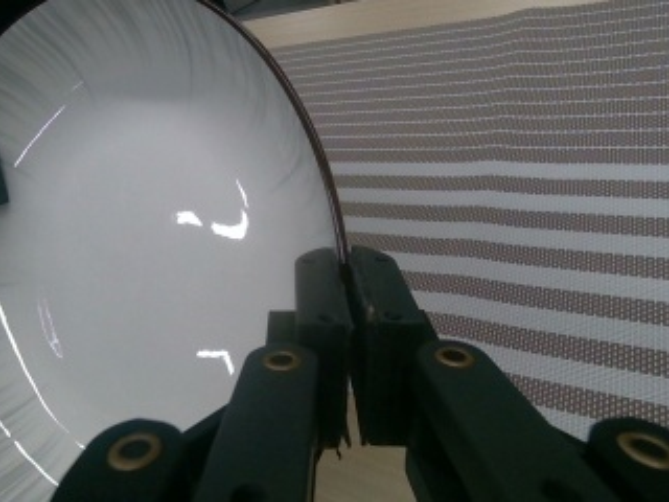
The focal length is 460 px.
Please tell me the depth of the plate at pixel <128, 260> as seen from the camera. No need to be exact.
Answer: 7 in
Please tell me the depth of the point at <385, 172> as seen from the camera. No need to be exact.
Answer: 12 in
Please tell me the depth of the point at <446, 310> as seen from the camera. No need to be exact.
Answer: 9 in
Please tell me the depth of the point at <3, 339> as seen from the camera. No need to be exact.
Answer: 7 in
Please tell me the depth of the point at <90, 141> as seen from the camera. No need to be exact.
Answer: 7 in
Please tell me the depth of the point at <584, 185> as seen from the camera. No need to be exact.
Answer: 10 in
How far is the point at <454, 463> from me, looking through this camera? No need to be exact.
Answer: 2 in
Please tell me the depth of the point at <619, 323> as seen from the camera. No need to be exact.
Answer: 8 in
